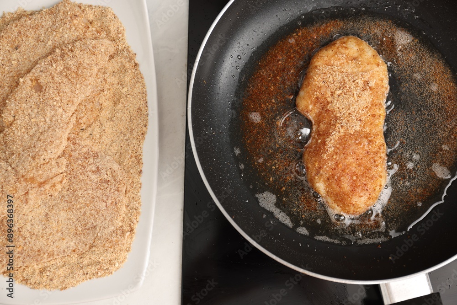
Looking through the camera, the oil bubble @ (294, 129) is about 31.3 cm away.
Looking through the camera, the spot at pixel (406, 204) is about 30.9 cm away.
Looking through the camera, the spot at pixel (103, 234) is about 28.9 cm away.
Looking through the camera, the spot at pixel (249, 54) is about 32.4 cm away.
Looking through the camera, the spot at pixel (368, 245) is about 30.6 cm away.
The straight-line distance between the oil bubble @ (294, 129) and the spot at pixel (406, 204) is 11.5 cm.
